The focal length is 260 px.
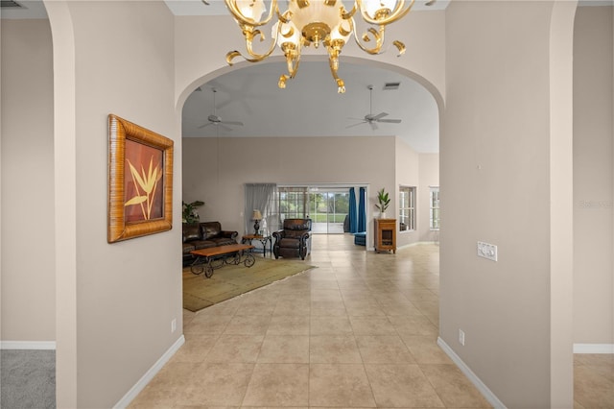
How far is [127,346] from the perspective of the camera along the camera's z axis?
1.85m

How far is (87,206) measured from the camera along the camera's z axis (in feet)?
5.02

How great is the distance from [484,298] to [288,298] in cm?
269

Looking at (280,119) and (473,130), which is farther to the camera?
(280,119)

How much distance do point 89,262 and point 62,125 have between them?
0.79m

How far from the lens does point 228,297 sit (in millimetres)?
3947

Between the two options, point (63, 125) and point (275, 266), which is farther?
point (275, 266)

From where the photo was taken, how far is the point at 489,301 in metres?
1.85

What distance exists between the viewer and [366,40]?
1.44 m

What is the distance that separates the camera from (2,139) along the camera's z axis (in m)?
2.46

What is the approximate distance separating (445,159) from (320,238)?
8526 millimetres

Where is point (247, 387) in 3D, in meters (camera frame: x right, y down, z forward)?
(-0.47, 1.44, 2.04)

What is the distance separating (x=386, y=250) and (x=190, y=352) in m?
6.24

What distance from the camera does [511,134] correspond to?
1.65m

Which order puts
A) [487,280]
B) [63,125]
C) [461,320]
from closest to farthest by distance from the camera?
[63,125]
[487,280]
[461,320]

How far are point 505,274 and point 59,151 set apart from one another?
2789 millimetres

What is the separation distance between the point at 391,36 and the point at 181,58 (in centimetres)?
206

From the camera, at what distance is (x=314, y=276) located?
5.13m

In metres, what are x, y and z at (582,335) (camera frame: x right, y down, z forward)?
(2.62, 1.24, 2.46)

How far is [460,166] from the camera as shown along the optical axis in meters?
2.23

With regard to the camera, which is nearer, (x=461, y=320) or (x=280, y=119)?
(x=461, y=320)

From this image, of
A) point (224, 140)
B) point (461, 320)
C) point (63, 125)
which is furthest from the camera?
point (224, 140)

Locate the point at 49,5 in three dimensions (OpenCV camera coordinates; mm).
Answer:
(-1397, -1080, 1403)
